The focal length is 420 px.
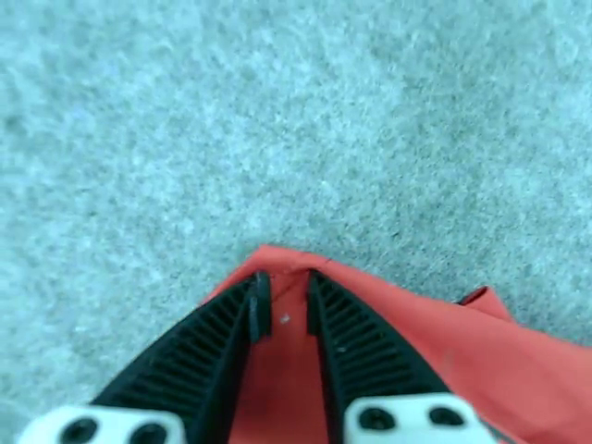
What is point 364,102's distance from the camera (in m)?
0.113

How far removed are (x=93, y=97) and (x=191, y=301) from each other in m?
0.056

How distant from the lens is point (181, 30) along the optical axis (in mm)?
99

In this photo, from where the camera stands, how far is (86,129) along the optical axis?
0.325 feet

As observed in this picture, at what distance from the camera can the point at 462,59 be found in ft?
0.386

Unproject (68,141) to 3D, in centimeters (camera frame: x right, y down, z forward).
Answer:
(-5.0, -1.8, 9.9)

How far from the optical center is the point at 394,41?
0.112 metres

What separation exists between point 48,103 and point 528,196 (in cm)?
13.8

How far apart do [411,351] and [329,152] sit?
2.11 inches

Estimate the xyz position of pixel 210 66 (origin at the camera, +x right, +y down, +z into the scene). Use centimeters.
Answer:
(-1.8, -3.7, 10.2)

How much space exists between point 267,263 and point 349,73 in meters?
0.055

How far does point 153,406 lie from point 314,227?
0.060 meters

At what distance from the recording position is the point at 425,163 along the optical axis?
12.2 cm

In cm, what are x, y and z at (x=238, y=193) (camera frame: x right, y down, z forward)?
(-1.2, -0.6, 11.0)

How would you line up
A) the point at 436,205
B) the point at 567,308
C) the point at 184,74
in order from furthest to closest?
the point at 567,308 > the point at 436,205 > the point at 184,74

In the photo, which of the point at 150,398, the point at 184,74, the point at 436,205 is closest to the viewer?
the point at 150,398

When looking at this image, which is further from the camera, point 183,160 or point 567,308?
point 567,308

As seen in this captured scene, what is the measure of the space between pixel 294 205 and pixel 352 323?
3.4cm

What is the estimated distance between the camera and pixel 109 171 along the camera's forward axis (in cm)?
10.2

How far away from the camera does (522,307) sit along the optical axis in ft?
0.477

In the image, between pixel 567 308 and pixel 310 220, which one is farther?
pixel 567 308

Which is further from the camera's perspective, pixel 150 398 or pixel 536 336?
pixel 536 336

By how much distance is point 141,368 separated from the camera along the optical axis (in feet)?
0.289
